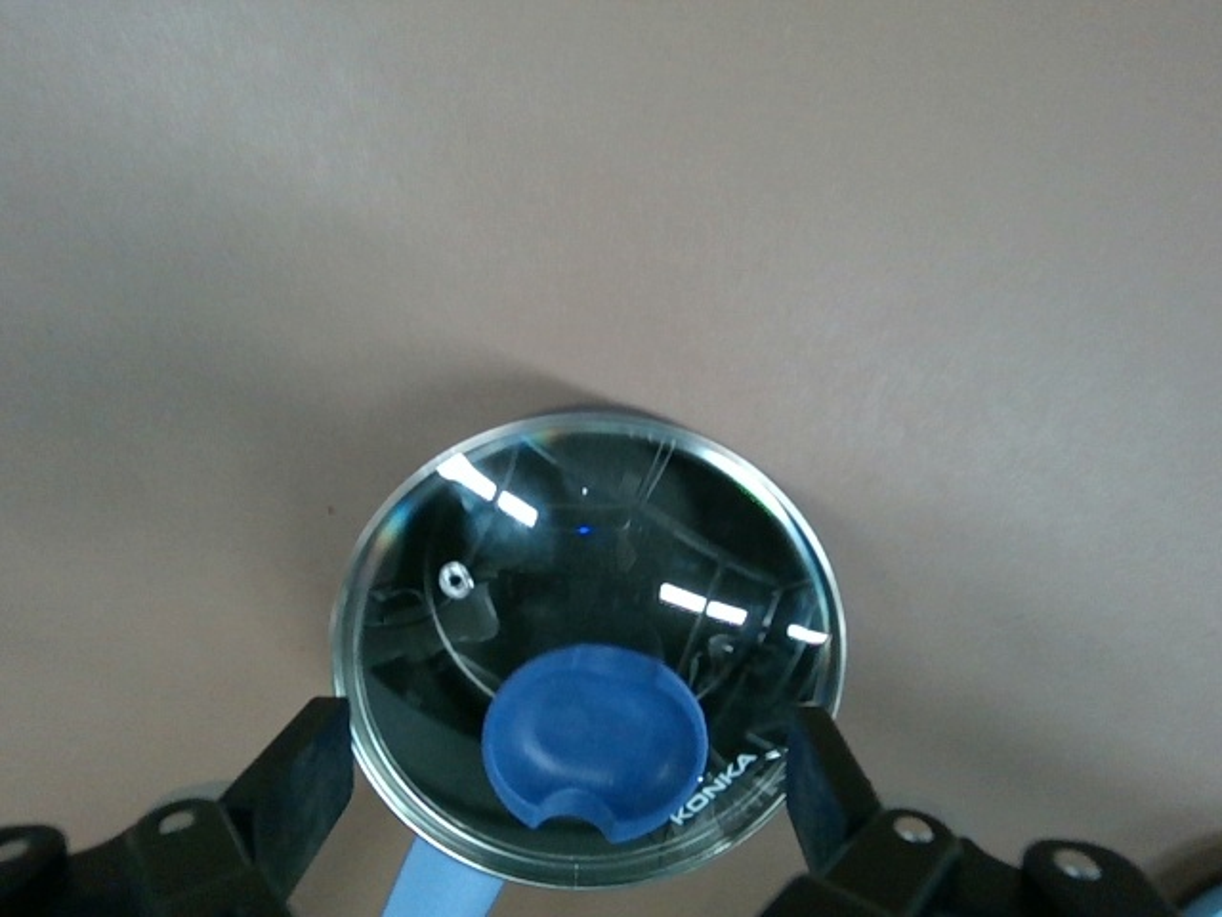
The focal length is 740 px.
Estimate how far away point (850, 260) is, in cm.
30.5
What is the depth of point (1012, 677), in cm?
34.0
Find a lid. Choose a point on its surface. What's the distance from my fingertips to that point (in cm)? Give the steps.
Where the fingertips would meet: pixel (570, 746), depth ≈ 16.4 cm
Lid: pixel (583, 526), depth ≈ 26.1 cm
Forward = object depth − fingertip depth = 26.1 − 16.4 = 9.7 cm
Right of the fingertips ≈ -0.1 cm
Down from the fingertips ≈ -4.1 cm
Distance = √(forward² + right² + down²) = √(9.7² + (-0.1)² + (-4.1)²) = 10.5 cm
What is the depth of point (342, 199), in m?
0.295
